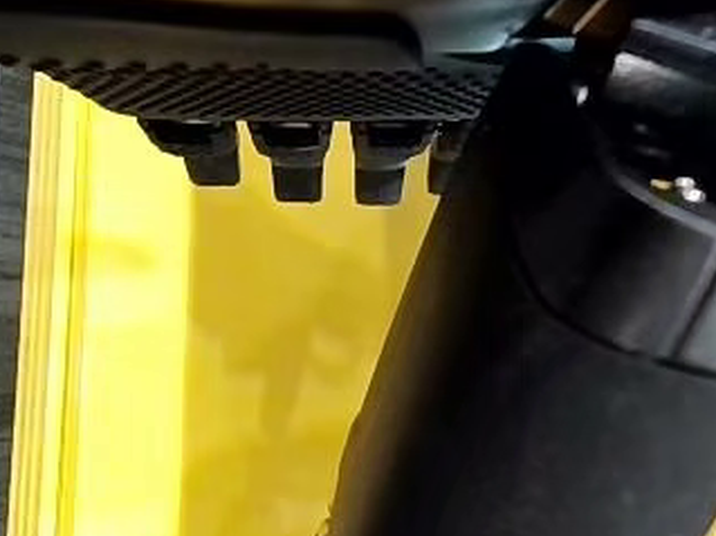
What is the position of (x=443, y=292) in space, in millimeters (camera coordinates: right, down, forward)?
(8, 2, 64)

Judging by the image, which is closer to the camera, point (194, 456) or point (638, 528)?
point (638, 528)

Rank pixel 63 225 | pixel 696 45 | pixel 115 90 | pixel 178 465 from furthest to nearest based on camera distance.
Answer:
pixel 178 465 → pixel 63 225 → pixel 115 90 → pixel 696 45

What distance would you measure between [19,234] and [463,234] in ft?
1.979

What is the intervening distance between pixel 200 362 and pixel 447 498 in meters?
0.439

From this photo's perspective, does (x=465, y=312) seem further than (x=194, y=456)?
No

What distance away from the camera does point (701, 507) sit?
0.208 ft

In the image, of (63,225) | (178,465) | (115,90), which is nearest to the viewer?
(115,90)

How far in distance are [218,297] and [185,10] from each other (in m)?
0.447

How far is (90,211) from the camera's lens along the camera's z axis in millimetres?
426

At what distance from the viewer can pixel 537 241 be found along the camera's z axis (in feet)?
0.187

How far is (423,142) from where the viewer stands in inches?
5.28

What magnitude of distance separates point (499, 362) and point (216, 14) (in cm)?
4.0

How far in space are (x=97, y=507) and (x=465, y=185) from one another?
1.415 feet

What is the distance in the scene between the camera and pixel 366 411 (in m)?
0.077

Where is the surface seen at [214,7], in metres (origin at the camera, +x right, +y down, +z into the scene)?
(-0.013, -0.023, 0.060)

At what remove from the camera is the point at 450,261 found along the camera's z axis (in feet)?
0.208

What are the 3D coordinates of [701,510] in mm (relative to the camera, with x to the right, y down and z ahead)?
(31, 22, 63)

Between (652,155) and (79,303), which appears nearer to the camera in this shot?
(652,155)

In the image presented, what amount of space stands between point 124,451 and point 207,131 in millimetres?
362

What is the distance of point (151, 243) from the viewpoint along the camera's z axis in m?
0.457

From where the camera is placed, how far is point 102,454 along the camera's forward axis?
431mm

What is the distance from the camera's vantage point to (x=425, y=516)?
6.7cm
